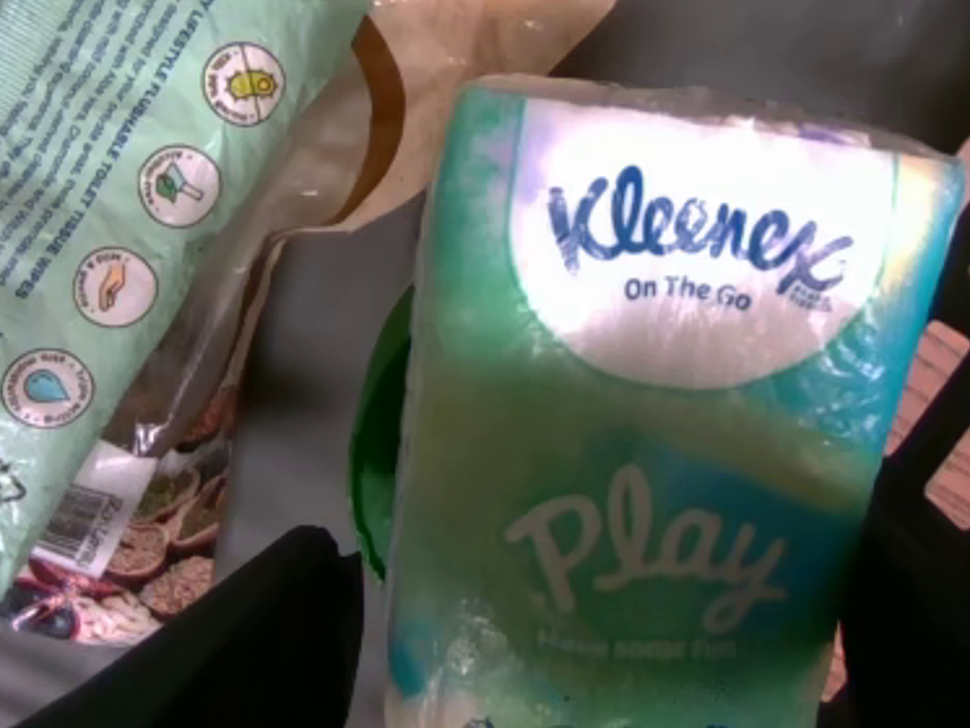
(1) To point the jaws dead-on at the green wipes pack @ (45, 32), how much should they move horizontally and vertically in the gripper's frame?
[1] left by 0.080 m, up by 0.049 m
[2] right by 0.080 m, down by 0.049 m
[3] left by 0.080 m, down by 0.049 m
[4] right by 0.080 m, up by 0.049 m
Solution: 1
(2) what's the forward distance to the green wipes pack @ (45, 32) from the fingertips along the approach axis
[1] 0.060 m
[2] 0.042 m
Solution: 1
